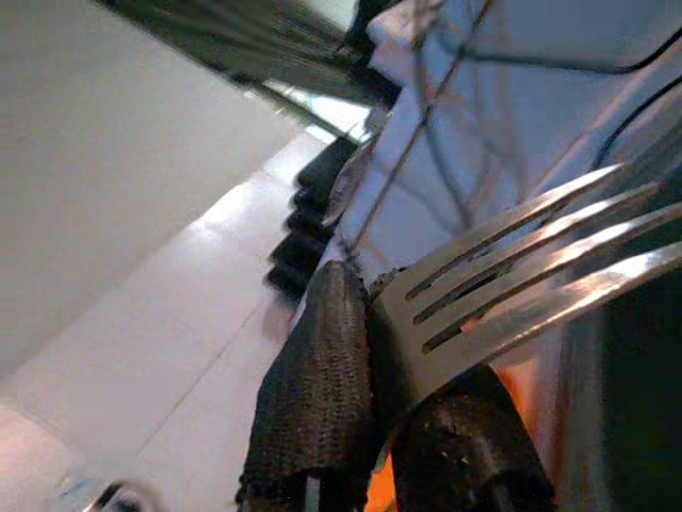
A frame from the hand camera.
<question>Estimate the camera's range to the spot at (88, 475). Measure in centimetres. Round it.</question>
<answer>Approximately 77 cm.</answer>
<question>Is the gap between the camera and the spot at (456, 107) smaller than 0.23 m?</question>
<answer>No</answer>
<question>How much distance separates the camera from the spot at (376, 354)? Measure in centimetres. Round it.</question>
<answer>Roughly 7 cm.</answer>
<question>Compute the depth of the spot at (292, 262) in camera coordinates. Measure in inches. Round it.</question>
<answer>It's about 36 in away.</answer>
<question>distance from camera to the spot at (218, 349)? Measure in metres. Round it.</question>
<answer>It's about 0.95 m away.</answer>
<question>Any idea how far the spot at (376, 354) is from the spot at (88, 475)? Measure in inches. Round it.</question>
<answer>Somewhere around 36 in.</answer>
